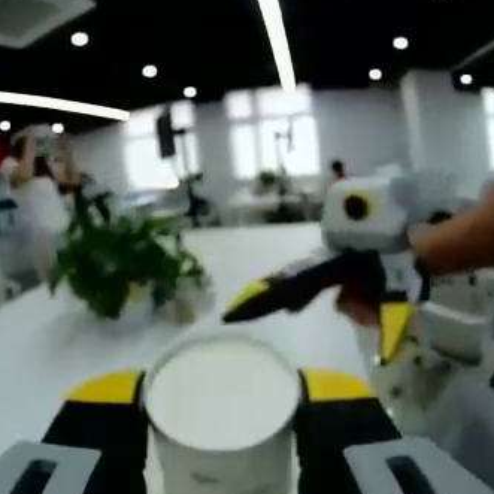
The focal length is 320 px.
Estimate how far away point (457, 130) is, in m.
3.598
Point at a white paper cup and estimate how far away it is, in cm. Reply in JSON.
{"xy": [223, 397], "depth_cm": 8.7}
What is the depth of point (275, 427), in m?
0.077
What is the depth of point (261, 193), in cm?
428.4
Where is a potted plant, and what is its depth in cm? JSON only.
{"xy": [126, 258], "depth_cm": 71.2}
